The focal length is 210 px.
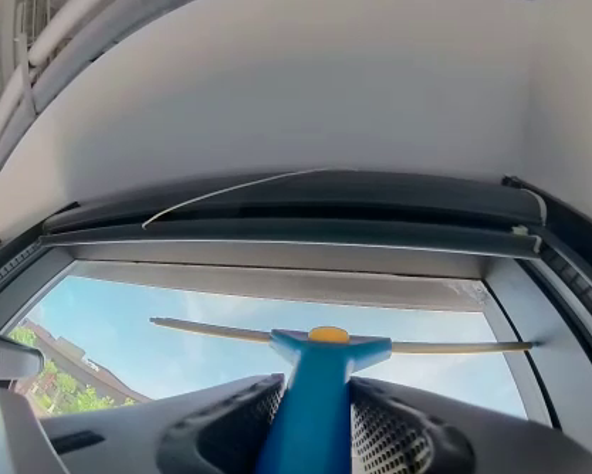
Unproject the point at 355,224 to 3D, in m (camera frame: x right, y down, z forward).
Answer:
(0.046, -0.010, 0.163)

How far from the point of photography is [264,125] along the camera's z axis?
27.6cm

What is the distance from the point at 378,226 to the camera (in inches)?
6.25

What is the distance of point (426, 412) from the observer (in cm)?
5.1

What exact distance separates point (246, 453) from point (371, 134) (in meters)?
0.311

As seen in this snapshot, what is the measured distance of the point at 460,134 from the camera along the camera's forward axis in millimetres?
217

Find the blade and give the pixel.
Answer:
[437,349]

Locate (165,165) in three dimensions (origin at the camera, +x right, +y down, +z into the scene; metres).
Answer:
(-0.218, -0.125, 0.334)

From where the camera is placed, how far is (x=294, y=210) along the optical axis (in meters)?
0.185

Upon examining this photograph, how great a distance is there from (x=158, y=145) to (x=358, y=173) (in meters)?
0.322

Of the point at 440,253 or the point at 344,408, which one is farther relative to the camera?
the point at 440,253

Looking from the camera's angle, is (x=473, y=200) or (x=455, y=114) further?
(x=455, y=114)

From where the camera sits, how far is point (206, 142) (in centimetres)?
30.2

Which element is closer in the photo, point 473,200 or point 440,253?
point 473,200

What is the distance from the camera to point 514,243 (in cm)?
12.9

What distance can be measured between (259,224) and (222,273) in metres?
0.147

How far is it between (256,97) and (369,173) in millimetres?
182

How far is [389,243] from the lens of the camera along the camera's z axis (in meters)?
0.151
